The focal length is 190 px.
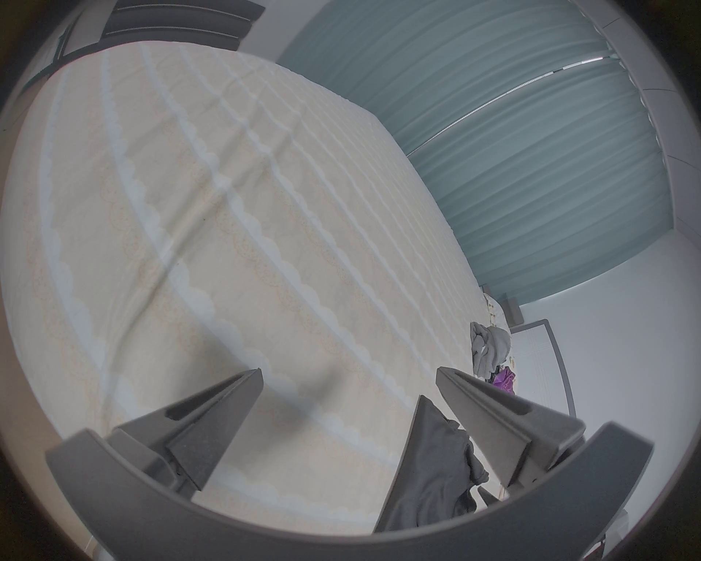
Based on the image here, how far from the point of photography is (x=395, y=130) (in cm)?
117.5

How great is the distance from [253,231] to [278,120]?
0.747 ft

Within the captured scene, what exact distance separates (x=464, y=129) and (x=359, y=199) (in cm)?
136.6

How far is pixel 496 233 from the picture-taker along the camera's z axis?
125.3 cm

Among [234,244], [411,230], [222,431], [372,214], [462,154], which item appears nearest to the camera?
[222,431]

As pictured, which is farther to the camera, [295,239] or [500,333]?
[500,333]

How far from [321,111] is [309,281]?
467 millimetres

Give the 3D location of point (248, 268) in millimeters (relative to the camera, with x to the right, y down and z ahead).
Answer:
(-83, -10, 144)

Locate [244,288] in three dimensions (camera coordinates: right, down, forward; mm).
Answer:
(-82, 6, 136)

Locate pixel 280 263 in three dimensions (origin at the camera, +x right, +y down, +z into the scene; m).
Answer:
(-0.064, -0.016, 0.167)

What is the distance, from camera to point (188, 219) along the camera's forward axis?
0.380 feet

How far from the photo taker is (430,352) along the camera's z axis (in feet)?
1.028

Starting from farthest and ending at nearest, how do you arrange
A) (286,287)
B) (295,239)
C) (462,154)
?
(462,154), (295,239), (286,287)

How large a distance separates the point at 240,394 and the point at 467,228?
5.542 feet

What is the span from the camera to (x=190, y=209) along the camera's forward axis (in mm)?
119

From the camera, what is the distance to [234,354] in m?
0.114

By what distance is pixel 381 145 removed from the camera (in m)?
0.658

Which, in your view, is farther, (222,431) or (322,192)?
(322,192)

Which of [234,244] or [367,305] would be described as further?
[367,305]

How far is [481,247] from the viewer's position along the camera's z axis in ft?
4.499

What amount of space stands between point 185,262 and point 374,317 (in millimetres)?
205

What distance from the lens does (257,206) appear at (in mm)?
167

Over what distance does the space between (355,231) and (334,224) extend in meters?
0.041
